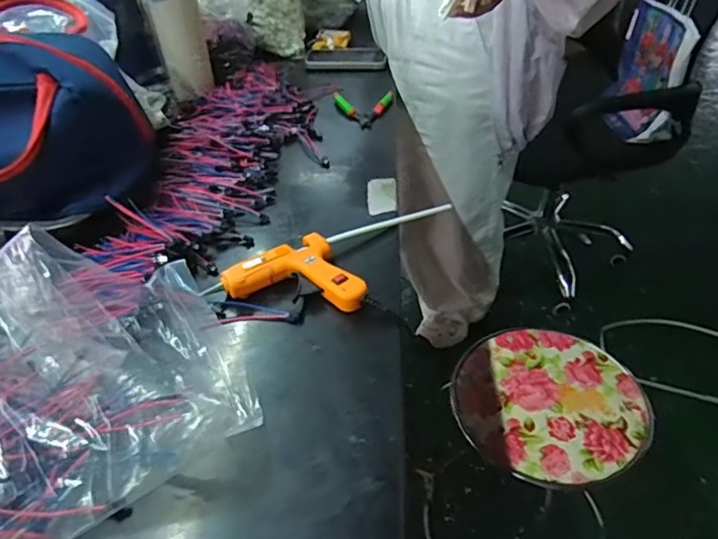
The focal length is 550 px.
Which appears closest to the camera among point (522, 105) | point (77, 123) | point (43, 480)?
point (43, 480)

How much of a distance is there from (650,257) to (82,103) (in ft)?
5.313

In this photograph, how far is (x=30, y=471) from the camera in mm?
381

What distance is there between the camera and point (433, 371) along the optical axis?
1.460 m

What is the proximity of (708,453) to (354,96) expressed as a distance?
1.130 m

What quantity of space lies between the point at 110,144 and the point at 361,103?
0.580m

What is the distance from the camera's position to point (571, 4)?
0.505m

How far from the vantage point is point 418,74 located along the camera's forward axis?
97.1 centimetres

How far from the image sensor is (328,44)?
3.702 feet

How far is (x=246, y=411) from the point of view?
45.2cm

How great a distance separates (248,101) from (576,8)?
553 millimetres

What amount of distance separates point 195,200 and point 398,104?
500mm

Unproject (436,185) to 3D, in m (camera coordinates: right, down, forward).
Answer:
(0.159, -0.172, 1.121)

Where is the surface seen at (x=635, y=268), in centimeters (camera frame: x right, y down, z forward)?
(86.7, -0.3, 170.7)

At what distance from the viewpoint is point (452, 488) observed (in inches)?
47.21

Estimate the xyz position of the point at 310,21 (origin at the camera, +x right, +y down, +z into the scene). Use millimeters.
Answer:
(-110, -561, 1234)

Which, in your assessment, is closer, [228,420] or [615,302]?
[228,420]

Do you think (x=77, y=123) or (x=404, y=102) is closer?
(x=77, y=123)

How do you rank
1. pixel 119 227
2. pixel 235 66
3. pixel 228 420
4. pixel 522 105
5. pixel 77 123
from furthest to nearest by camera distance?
pixel 235 66 → pixel 522 105 → pixel 119 227 → pixel 77 123 → pixel 228 420

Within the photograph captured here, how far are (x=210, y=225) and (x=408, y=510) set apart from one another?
0.800 meters

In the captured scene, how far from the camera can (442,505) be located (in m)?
1.168

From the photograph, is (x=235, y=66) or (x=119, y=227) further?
(x=235, y=66)

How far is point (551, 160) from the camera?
132.6 centimetres
